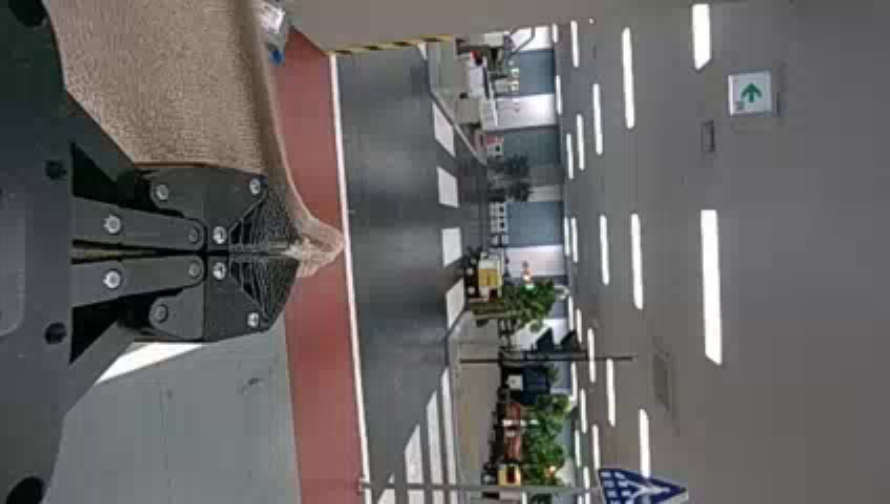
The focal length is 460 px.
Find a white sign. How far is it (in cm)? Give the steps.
Pixel: (750, 93)
Edge pixels: (729, 93), (771, 93)
Size in the image = 771 − 729 = 42 px
Actual size ≈ 22.7 cm
Distance from the camera = focal length × actual size ÷ size in the image = 460 × 22.7 ÷ 42 = 248.6 cm
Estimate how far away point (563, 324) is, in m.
12.000
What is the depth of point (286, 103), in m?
2.382
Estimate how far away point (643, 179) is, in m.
5.673
